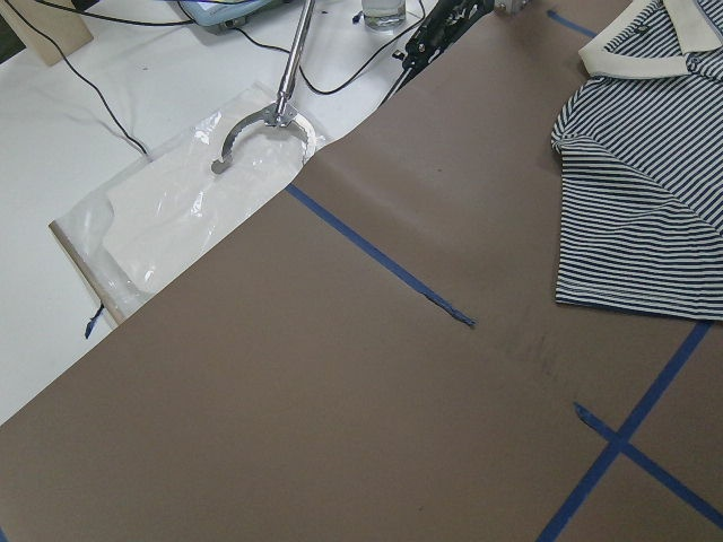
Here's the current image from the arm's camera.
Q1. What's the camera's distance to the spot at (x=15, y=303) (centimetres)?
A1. roughly 66.8 cm

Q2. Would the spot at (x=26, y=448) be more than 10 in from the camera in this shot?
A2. yes

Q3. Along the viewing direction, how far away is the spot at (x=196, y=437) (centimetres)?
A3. roughly 45.3 cm

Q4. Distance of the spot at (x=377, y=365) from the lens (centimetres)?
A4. roughly 46.6 cm

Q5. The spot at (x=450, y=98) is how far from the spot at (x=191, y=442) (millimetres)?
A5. roughly 458 mm

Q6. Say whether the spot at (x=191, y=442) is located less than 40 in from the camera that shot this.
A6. yes

